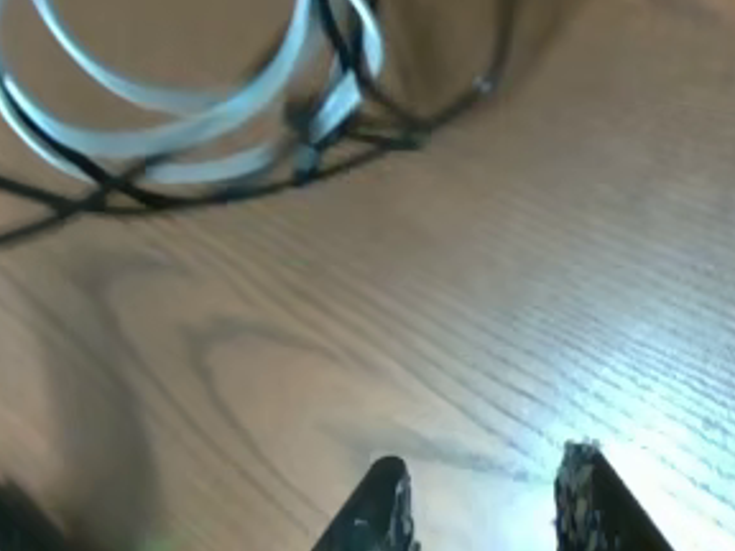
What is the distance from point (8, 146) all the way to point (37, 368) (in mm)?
137

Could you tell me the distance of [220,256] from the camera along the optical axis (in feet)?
1.397

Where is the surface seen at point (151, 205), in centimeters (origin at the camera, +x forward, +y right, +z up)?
(45.5, -11.3, 3.8)

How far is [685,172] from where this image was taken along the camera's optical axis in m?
0.278

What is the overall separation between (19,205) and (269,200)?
0.691 ft

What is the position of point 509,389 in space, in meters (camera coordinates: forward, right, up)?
(0.330, 0.057, -0.045)

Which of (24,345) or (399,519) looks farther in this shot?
(24,345)

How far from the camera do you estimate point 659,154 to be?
0.284 m

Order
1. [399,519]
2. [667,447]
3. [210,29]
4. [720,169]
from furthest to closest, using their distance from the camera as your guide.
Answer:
[210,29] > [667,447] > [720,169] > [399,519]

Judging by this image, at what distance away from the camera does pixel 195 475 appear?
1.478ft

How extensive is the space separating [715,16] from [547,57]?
0.211ft

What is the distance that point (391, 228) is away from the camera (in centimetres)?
35.9

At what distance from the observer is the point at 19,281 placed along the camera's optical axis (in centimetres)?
53.8

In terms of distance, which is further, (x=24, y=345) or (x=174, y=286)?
(x=24, y=345)

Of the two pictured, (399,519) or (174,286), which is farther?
(174,286)

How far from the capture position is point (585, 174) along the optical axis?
30.2 cm

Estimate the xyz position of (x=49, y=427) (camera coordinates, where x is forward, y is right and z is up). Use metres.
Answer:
(0.528, -0.188, -0.090)

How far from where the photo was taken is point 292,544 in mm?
411

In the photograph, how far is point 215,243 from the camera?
1.403 feet

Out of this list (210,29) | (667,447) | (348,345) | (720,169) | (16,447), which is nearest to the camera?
(720,169)

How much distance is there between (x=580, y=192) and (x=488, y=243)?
44mm

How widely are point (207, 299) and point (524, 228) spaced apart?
184mm

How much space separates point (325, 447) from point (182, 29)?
0.222 meters
